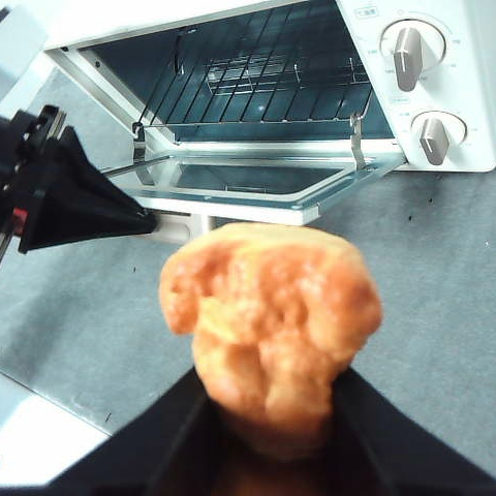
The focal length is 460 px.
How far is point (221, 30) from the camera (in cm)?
50.7
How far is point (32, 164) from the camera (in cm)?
32.8
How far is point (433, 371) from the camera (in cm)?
32.7
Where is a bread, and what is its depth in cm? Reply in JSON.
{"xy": [272, 320], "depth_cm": 8.7}
